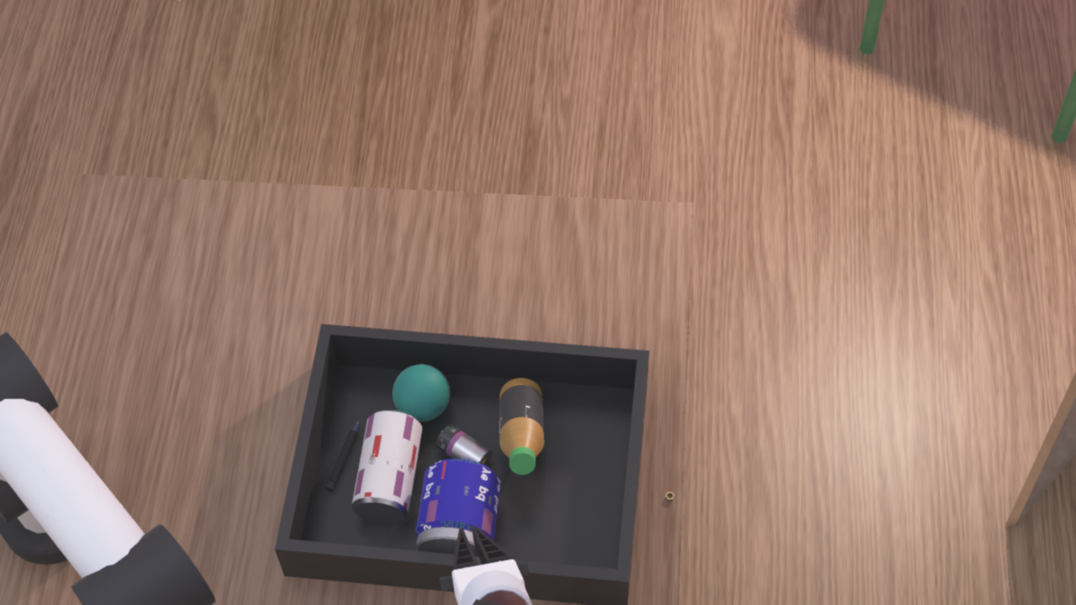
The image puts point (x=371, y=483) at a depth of 2.1 meters.
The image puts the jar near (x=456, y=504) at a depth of 2.0 meters.
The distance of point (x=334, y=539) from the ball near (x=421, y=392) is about 0.2 meters.
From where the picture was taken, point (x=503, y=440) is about 2.1 meters away.
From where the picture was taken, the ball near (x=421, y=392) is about 2.1 meters away.
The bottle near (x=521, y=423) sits 2.1 meters from the camera.
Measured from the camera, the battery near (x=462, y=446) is 2.1 meters away.
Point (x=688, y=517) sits 2.8 meters from the camera.
